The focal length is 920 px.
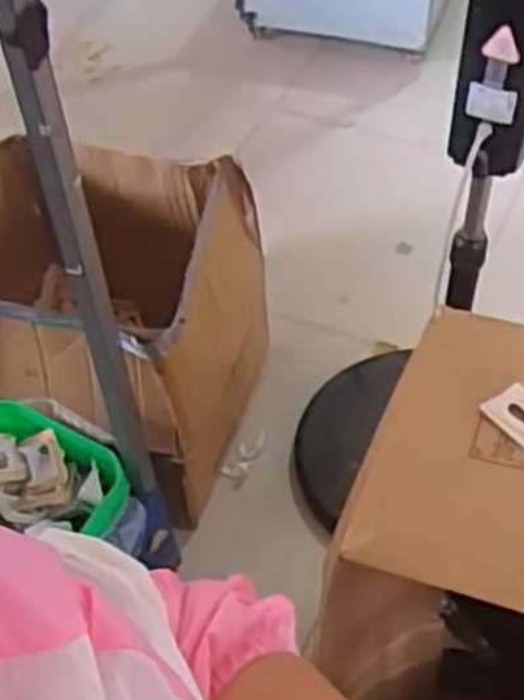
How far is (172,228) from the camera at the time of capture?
140.5 centimetres

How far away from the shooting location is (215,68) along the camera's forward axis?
2.160 metres

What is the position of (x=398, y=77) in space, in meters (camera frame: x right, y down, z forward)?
(0.297, -0.585, 2.052)

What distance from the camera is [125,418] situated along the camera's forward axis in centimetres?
100.7

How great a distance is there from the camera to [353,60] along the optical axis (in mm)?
2109

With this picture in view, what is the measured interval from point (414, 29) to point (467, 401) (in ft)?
4.755

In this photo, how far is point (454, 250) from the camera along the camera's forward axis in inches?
43.76

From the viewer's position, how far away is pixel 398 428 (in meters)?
0.748

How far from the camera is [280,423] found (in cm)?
143.9

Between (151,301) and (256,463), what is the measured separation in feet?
1.142

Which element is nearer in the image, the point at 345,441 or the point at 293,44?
the point at 345,441

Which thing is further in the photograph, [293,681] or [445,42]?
[445,42]

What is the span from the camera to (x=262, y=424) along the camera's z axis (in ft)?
4.727

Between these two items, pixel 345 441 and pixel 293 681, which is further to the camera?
pixel 345 441

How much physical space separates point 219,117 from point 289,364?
773 mm

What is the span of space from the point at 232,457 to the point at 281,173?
0.743 meters

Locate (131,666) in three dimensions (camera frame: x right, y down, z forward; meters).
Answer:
(-0.042, 0.102, 0.287)

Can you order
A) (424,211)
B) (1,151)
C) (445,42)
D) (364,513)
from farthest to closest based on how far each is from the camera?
(445,42) → (424,211) → (1,151) → (364,513)

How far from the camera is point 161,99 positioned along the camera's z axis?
7.059ft

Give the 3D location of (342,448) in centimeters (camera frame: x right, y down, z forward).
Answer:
(12.3, 15.0, 138.6)

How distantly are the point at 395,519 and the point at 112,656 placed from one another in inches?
17.01

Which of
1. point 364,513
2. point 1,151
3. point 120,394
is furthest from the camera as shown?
point 1,151

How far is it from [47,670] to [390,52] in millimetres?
1986
